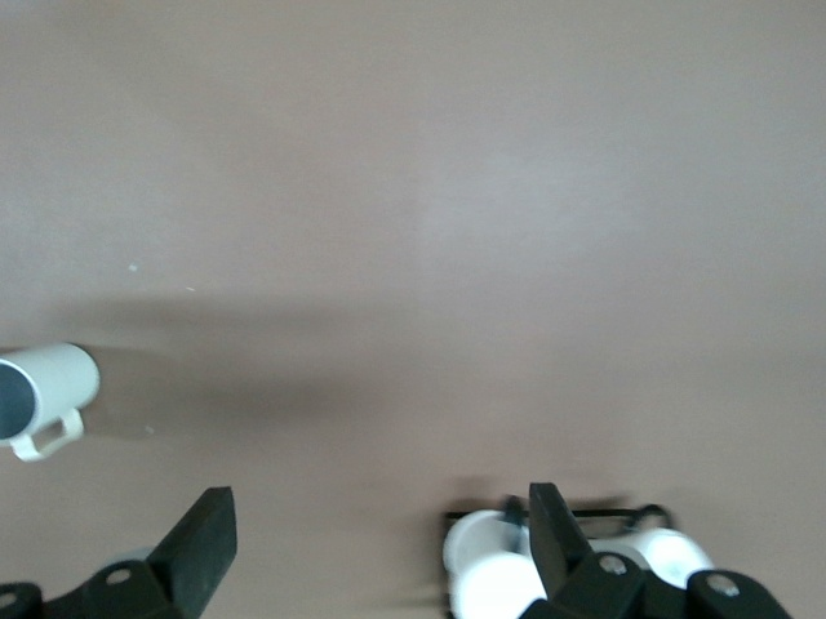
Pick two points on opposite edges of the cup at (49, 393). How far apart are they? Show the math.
Physical span ≈ 11.7 cm
Opposite edges: (49, 346), (49, 455)
Apparent span = 455 - 346 = 109 px
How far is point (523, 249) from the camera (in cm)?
53.9
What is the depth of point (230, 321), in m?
0.551
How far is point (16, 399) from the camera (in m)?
0.484
